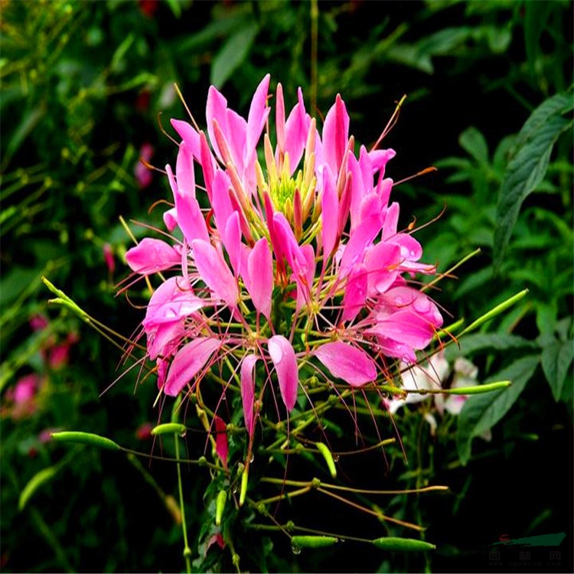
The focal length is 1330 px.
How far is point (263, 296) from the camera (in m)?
0.48
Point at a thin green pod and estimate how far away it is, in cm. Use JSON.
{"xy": [86, 439], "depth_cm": 47.2}
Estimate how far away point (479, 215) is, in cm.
77.7
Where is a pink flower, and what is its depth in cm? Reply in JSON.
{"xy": [279, 256], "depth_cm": 48.6}
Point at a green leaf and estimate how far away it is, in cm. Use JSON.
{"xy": [492, 404], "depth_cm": 62.6}
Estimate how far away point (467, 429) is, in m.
0.62
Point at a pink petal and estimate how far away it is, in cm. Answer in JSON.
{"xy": [329, 213], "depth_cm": 48.2}
